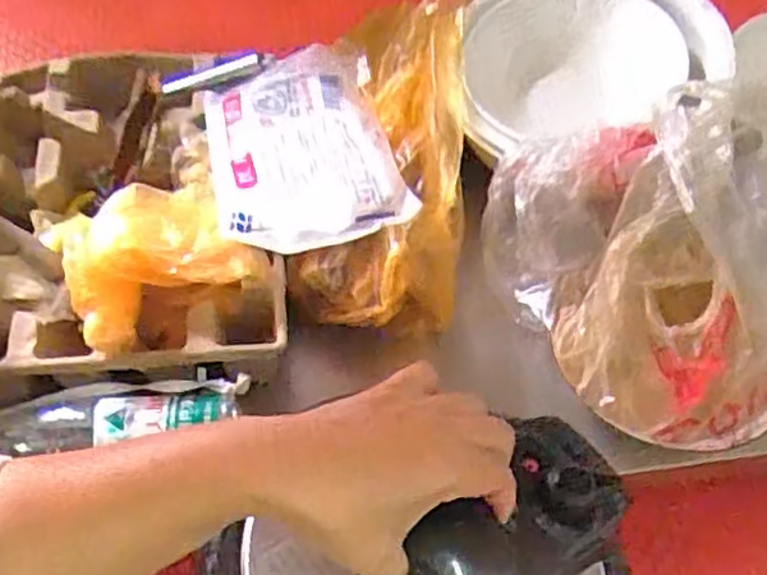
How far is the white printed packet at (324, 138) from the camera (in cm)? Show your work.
Endpoints: (275, 61), (347, 244)
Real span ≈ 16.6 cm
Span in pixels = √((347 − 275)² + (244 − 61)²) = 197 px
Focal length ≈ 790 px
Depth = focal length × real span ÷ span in pixels = 790 × 16.6 ÷ 197 = 66.6 cm
